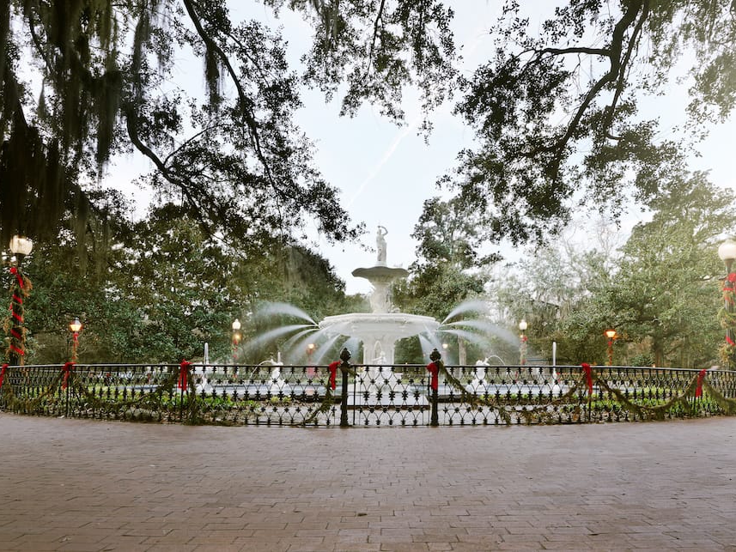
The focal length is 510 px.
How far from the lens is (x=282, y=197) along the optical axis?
8.77 metres

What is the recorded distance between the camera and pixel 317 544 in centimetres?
354

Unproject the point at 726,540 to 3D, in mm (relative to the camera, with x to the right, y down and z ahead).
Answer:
(2608, 1921, 3584)

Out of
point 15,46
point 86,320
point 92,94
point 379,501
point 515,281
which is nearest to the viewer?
point 379,501

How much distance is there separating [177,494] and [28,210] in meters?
3.72

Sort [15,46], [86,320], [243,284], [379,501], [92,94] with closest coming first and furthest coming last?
[379,501] < [92,94] < [15,46] < [243,284] < [86,320]

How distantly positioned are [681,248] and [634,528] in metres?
28.6

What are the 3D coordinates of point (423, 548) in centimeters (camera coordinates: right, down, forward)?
(39, 188, 348)

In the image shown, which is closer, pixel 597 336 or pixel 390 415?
pixel 390 415

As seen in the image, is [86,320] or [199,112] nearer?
[199,112]

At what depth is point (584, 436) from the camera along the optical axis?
28.0 ft

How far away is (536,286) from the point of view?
3490cm

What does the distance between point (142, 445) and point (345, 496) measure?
4277 millimetres

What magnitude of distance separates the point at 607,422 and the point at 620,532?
7.38 metres

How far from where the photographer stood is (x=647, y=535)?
370 centimetres

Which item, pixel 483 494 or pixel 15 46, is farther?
pixel 15 46

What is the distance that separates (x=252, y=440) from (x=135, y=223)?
4.08 m

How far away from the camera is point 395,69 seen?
8263 mm

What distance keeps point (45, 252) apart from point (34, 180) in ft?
10.7

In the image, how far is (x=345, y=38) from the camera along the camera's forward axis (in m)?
8.11

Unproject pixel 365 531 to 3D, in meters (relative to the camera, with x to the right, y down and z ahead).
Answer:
(-0.02, 1.93, 3.81)

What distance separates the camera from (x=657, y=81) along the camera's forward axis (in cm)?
826

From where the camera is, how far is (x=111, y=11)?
6453 millimetres
